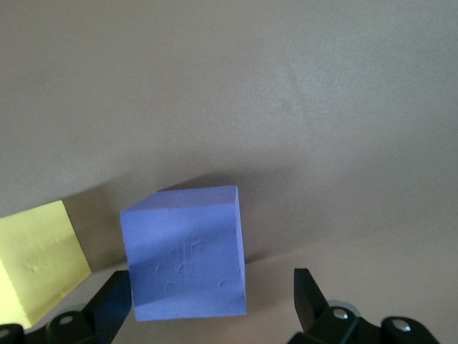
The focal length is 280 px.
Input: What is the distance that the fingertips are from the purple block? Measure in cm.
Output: 3.7 centimetres
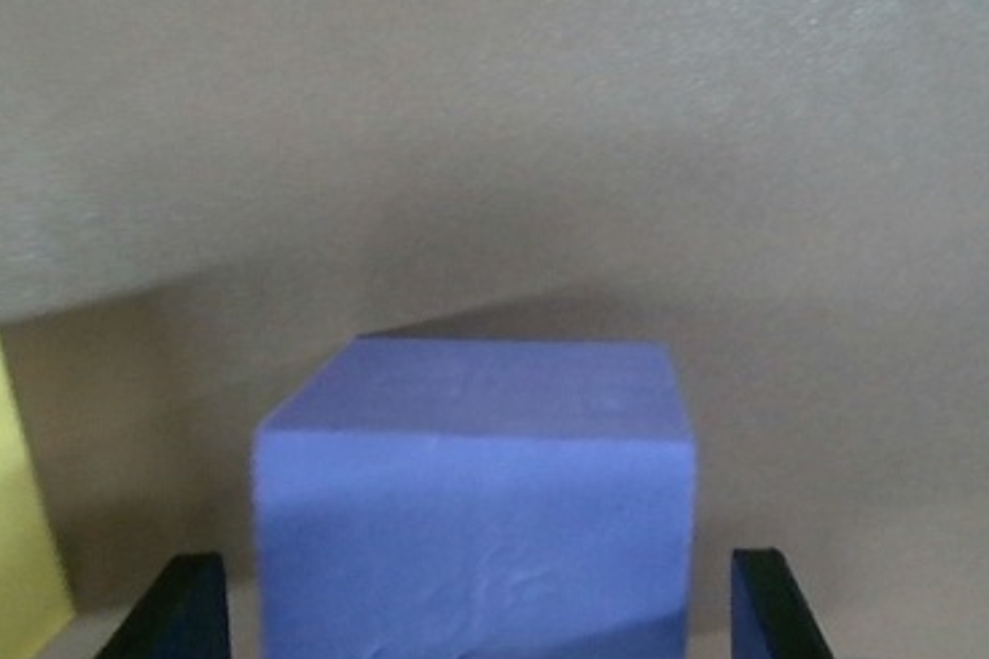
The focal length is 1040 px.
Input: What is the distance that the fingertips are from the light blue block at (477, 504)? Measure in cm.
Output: 3.2 centimetres
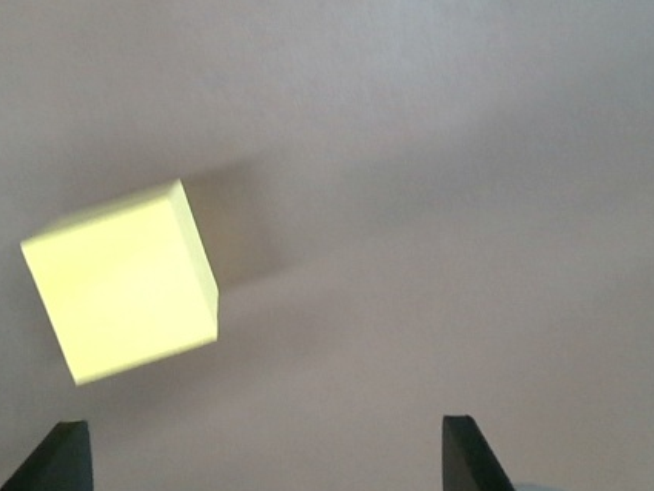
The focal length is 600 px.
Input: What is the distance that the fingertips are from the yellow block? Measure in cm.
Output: 10.0 centimetres
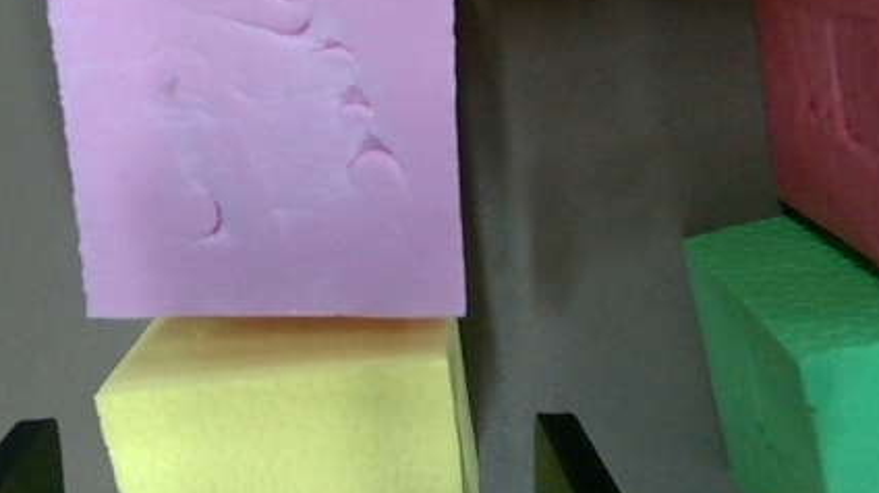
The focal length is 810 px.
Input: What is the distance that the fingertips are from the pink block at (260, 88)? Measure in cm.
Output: 8.0 centimetres
